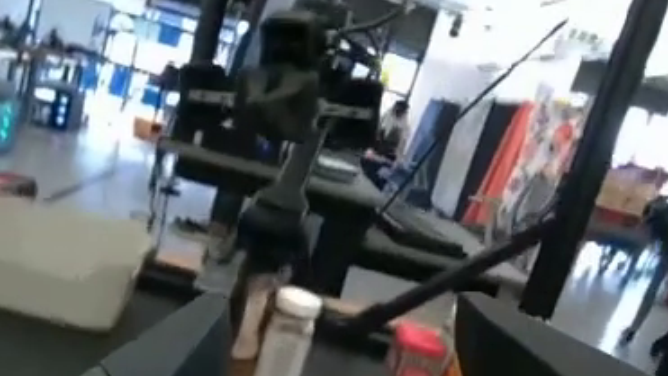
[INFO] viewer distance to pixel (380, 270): 1.15 metres
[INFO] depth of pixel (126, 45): 5.19 metres
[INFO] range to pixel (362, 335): 0.77 metres
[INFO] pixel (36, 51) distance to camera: 4.97 metres
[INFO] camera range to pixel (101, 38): 5.12 metres
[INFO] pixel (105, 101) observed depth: 5.22 metres
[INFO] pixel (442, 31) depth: 5.06 metres
